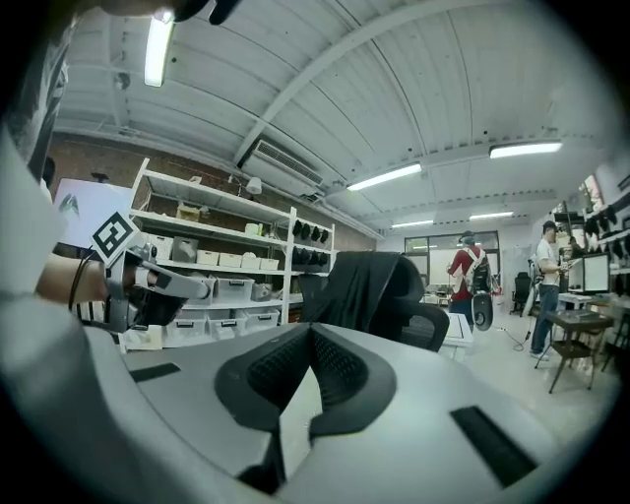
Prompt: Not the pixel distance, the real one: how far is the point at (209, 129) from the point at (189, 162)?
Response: roughly 60.0 cm

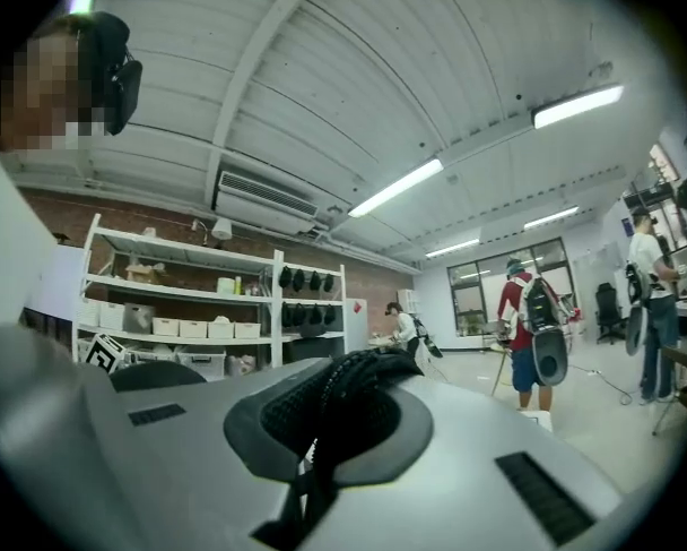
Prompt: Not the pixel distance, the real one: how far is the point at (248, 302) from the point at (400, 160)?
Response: roughly 263.4 cm

